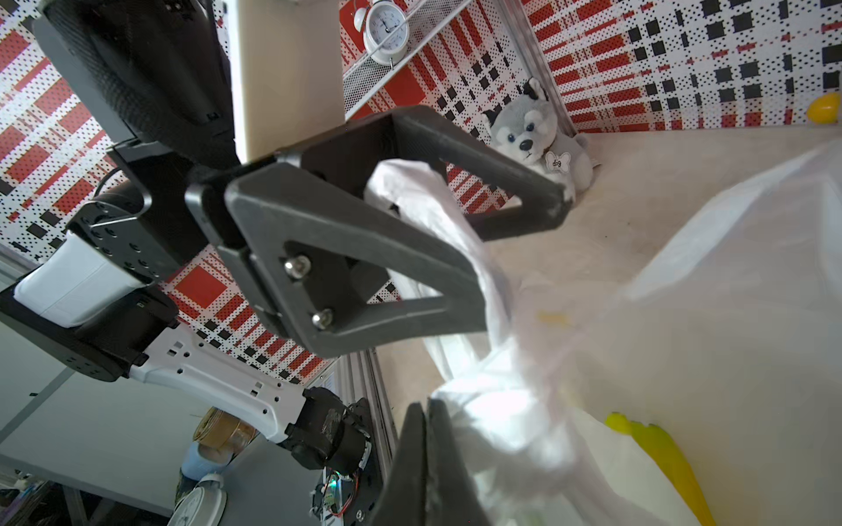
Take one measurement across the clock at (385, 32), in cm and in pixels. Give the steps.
Real size ≈ 7.8 cm
Edges: (364, 43), (405, 23)
Size in the image = √((405 − 364)² + (43 − 23)²) = 46 px
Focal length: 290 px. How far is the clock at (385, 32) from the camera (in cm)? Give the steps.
Depth = focal length × real size ÷ size in the image = 290 × 7.8 ÷ 46 = 49.2 cm
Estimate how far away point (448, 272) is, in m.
0.08
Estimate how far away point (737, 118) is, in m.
0.49
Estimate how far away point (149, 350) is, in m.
0.34
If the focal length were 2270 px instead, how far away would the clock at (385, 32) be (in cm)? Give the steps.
Depth = focal length × real size ÷ size in the image = 2270 × 7.8 ÷ 46 = 384.9 cm
